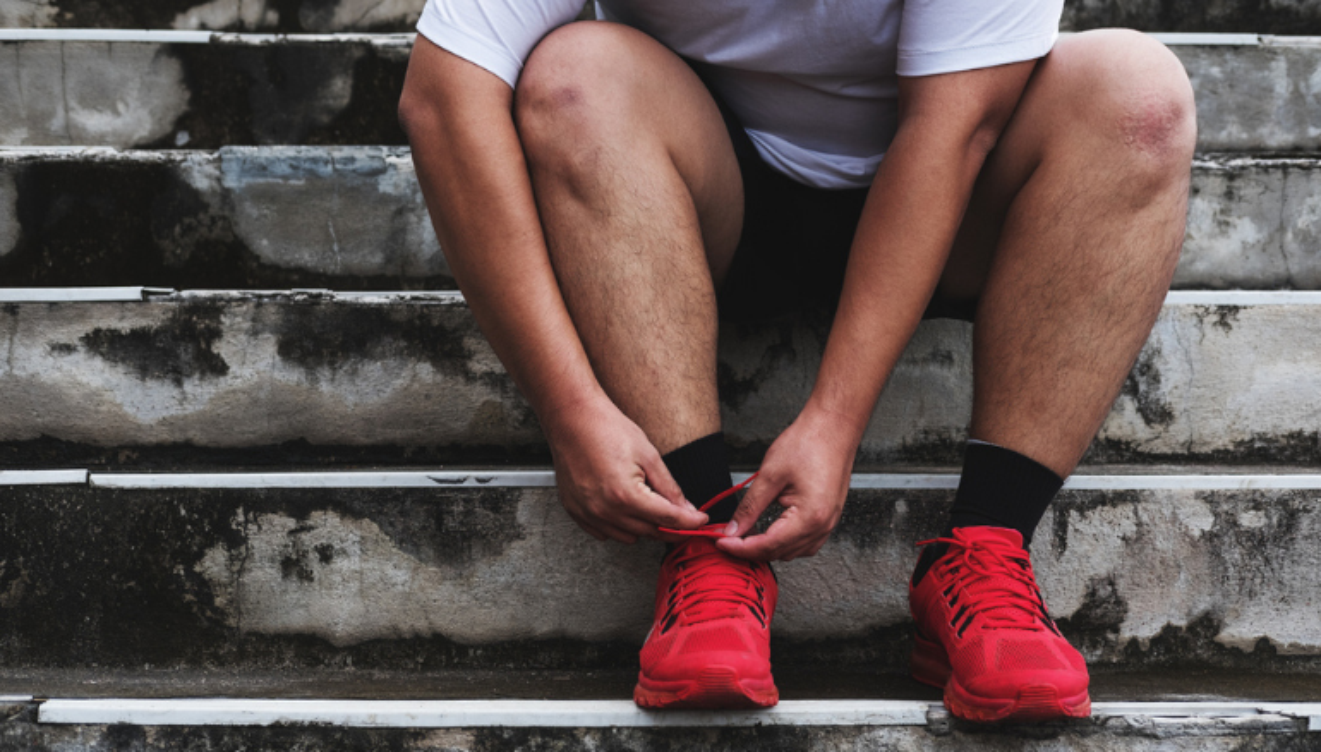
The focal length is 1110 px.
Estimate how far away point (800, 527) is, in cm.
89.6
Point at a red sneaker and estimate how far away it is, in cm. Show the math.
Location: (994, 634)
Edge pixels: (939, 539), (1042, 718)
Apparent size = sqrt((1042 - 939)^2 + (718 - 539)^2) = 207 px
Actual size: about 16.4 cm
Distance = focal length * actual size / apparent size = 1110 * 16.4 / 207 = 87.9 cm
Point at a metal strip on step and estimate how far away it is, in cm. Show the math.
Location: (457, 713)
Edge pixels: (38, 713), (923, 713)
Apparent size = 923 - 38 = 885 px
Actual size: about 69.5 cm
Distance = focal length * actual size / apparent size = 1110 * 69.5 / 885 = 87.2 cm
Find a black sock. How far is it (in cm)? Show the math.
Location: (995, 497)
Edge pixels: (913, 572), (1040, 464)
Apparent size = sqrt((1040 - 913)^2 + (572 - 464)^2) = 167 px
Actual size: about 14.3 cm
Distance = focal length * actual size / apparent size = 1110 * 14.3 / 167 = 95.0 cm
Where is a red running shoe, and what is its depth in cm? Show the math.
Location: (709, 630)
Edge pixels: (700, 706), (729, 490)
Apparent size = sqrt((729 - 700)^2 + (706 - 490)^2) = 218 px
Actual size: about 17.0 cm
Distance = focal length * actual size / apparent size = 1110 * 17.0 / 218 = 86.6 cm
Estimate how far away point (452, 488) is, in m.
1.062
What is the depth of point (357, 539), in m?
1.057
